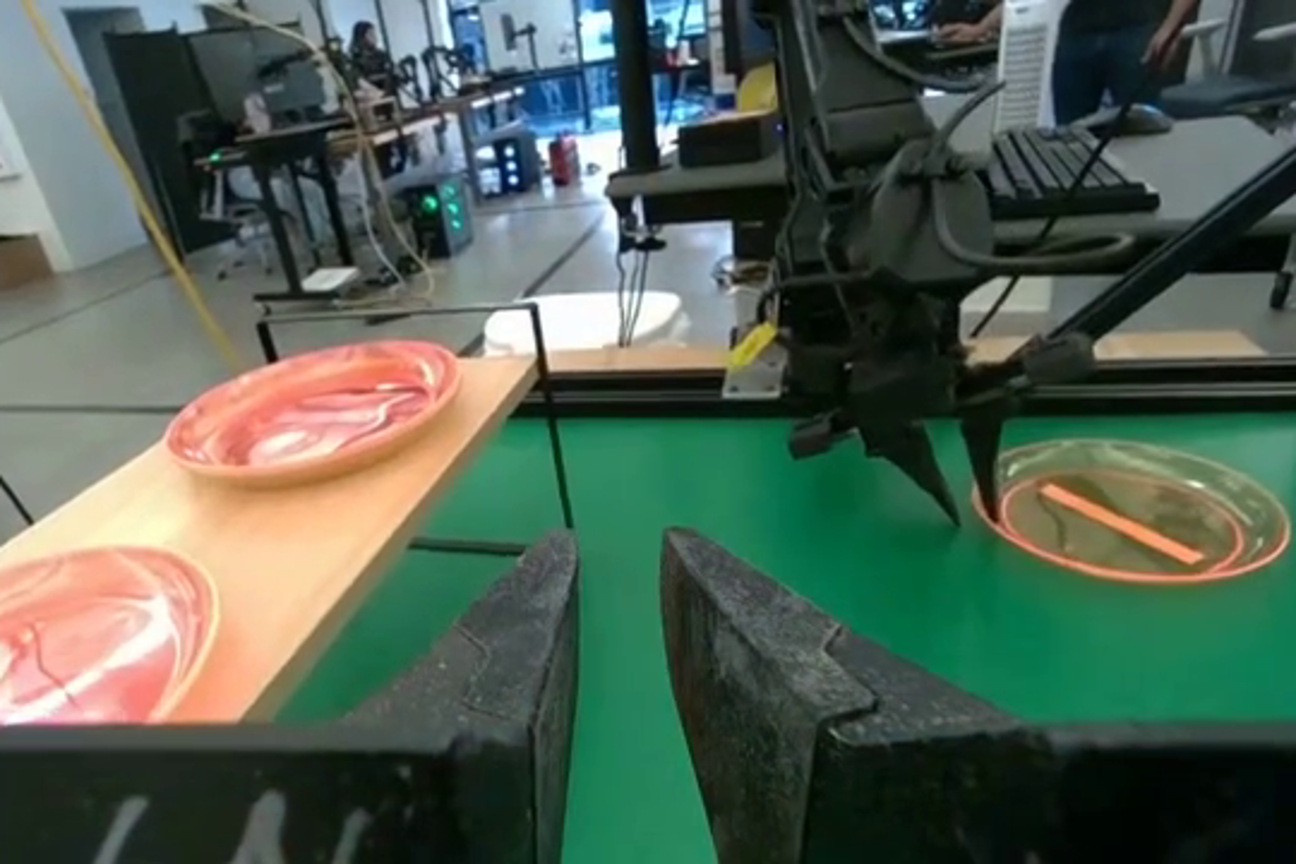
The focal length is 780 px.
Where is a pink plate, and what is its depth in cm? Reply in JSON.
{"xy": [322, 411], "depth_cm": 42.9}
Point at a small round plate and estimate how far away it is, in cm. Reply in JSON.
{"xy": [1138, 514], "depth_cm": 49.2}
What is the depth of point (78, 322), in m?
4.441
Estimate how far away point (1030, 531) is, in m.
0.494
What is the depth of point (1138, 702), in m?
0.371
